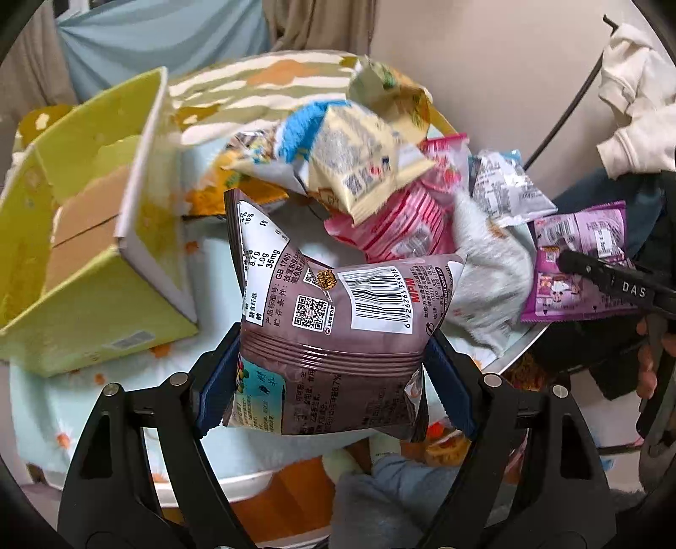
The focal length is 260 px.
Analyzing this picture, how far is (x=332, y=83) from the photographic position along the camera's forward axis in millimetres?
780

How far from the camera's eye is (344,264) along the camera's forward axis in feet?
0.778

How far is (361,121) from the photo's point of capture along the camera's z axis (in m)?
0.148

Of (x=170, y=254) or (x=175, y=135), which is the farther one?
(x=175, y=135)

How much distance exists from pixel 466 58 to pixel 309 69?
2.041ft

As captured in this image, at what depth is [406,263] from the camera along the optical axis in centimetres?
10.8

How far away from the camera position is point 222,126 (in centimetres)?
59.0

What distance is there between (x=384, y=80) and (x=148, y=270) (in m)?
0.217

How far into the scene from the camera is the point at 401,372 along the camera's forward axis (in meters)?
0.087

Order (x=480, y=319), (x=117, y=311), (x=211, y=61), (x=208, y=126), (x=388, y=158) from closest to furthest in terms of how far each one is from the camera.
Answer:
(x=117, y=311) < (x=388, y=158) < (x=480, y=319) < (x=208, y=126) < (x=211, y=61)

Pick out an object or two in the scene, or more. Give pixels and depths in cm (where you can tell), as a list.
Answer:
- open yellow-green cardboard box (96, 236)
- brown chocolate-candy packet (338, 312): 8.4 cm
- daisy-print table (46, 405)

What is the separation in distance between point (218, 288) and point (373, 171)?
161 millimetres

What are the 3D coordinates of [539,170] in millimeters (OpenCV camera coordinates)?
(673, -294, 631)

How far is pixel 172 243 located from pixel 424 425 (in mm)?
207

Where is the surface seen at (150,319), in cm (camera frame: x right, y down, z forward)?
(-11.7, 3.8, 12.9)

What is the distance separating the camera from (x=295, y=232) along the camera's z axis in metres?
0.247

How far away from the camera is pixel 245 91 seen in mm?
704

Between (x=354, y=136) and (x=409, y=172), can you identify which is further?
(x=409, y=172)
